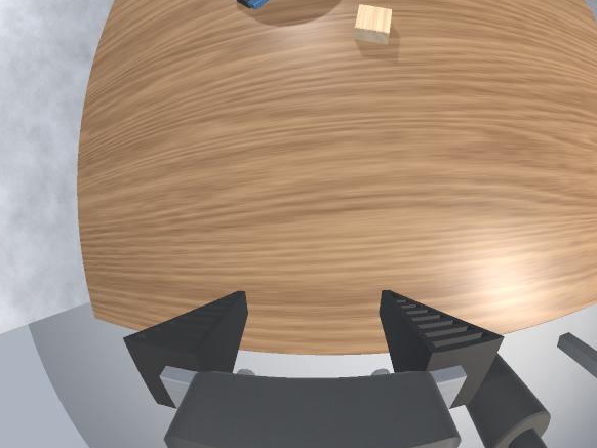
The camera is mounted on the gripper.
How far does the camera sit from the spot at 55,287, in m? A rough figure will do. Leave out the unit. 0.28
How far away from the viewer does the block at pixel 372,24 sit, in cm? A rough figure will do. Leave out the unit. 15
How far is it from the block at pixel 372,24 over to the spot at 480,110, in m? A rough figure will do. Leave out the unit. 0.11
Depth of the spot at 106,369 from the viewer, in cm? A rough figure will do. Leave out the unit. 144
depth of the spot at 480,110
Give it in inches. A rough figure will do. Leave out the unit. 6
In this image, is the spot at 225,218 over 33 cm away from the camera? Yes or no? No
